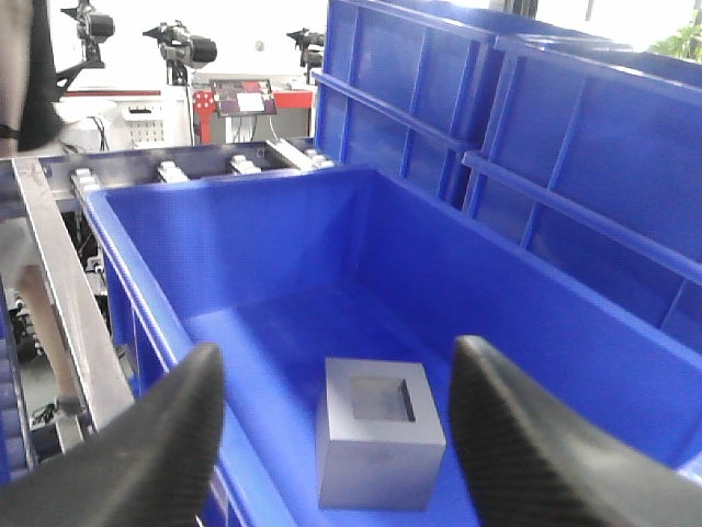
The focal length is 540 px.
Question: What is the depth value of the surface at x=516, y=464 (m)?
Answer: Looks like 0.089 m.

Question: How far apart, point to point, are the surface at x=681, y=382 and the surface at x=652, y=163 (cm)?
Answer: 26.9 cm

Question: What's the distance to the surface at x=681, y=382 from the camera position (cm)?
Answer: It's roughly 42.3 cm from the lens.

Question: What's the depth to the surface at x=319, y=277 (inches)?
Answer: 28.4 in, roughly.

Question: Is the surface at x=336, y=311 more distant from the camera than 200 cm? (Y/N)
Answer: N

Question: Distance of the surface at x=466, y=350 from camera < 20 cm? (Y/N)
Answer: Y

